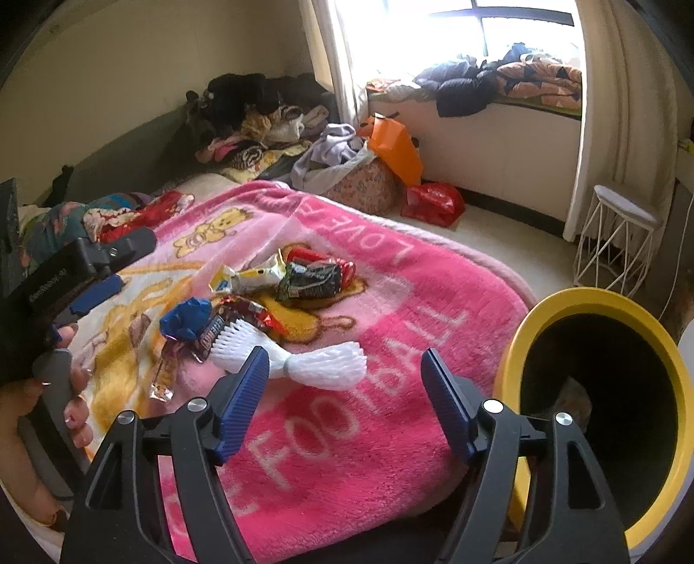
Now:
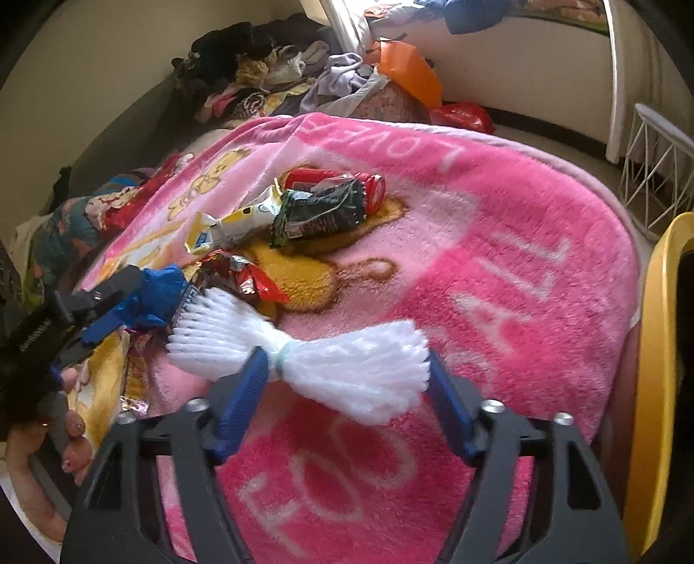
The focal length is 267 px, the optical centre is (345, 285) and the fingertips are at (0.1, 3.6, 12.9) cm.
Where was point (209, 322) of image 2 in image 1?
[239, 339]
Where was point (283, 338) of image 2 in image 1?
[287, 353]
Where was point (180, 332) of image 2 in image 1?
[219, 342]
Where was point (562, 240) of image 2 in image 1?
[462, 312]
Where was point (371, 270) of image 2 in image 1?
[340, 322]
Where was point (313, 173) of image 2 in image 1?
[309, 253]
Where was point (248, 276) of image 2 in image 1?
[266, 316]
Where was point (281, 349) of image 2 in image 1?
[287, 357]
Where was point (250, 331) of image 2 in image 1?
[268, 346]
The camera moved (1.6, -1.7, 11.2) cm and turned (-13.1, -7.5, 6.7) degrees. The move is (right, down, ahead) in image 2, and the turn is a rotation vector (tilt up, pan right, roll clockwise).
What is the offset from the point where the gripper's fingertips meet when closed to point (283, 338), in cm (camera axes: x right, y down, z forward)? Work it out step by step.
Match in image 1: (287, 353)
Lens distortion: small
Without the rotation = (287, 353) rotated by (13.1, 7.5, -6.7) degrees = (329, 294)
Parallax in x = 329 - 283 = 46 px
Pixels from centre = 329 - 345 = -16 px
Depth = (focal length * move right - pixels from centre * move ahead) / parallax = (267 * 1.6 - (-16) * 11.2) / 46 = (427.2 - (-179.2)) / 46 = 606.4 / 46 = 13.2 cm
Right of the camera ≈ -3.2 cm
Down from the camera ≈ 2.7 cm
Offset = (right, down, depth) - fingertips = (-3.2, 2.7, 13.2) - (0.1, 3.6, 12.9) = (-3.3, -0.9, 0.3) cm
Would closing now pinch that exact spot? maybe
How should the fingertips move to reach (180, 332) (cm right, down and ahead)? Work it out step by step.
Match in image 1: (219, 342)
Lens distortion: too large to triangulate
Depth by eye ≈ 13.3 cm
Right of the camera ≈ -9.7 cm
Down from the camera ≈ 2.7 cm
Offset = (right, down, depth) - fingertips = (-9.7, 2.7, 13.3) - (0.1, 3.6, 12.9) = (-9.8, -0.9, 0.4) cm
Would closing now pinch that exact spot? no
